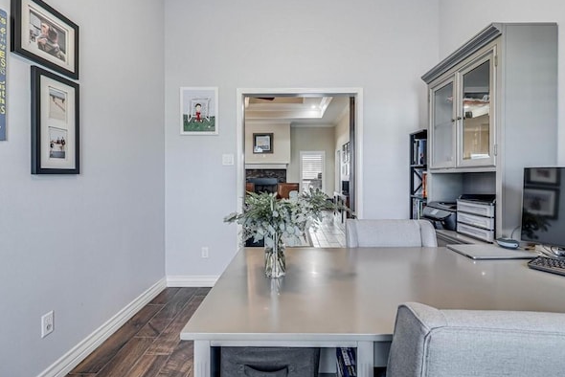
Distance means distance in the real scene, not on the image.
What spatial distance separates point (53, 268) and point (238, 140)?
6.40 ft

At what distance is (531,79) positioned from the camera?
177 centimetres

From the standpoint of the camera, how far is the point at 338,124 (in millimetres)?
9270

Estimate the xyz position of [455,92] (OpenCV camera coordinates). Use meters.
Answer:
(1.20, -0.67, 2.23)

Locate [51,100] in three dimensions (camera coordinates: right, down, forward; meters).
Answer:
(-1.24, -0.47, 1.78)

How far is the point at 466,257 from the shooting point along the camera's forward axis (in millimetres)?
1468

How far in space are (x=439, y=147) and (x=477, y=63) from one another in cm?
71

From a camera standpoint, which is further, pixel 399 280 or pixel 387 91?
pixel 387 91

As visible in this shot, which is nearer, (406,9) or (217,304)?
(217,304)

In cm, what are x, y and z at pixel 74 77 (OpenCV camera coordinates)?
(-124, -67, 198)

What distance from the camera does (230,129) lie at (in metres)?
3.33

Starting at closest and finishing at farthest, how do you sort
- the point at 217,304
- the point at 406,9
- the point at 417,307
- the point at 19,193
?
the point at 417,307, the point at 217,304, the point at 19,193, the point at 406,9

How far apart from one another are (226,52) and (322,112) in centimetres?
484

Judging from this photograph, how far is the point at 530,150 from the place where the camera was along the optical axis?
178cm

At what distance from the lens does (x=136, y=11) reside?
9.03 feet

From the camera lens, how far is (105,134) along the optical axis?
7.63ft

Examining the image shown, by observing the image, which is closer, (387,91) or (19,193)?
(19,193)

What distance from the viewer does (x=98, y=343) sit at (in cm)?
218

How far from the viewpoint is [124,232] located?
2557mm

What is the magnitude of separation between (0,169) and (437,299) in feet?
6.01

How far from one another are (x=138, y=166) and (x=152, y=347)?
142 centimetres

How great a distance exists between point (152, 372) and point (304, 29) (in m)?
3.13

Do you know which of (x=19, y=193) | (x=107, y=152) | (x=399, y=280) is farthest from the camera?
(x=107, y=152)
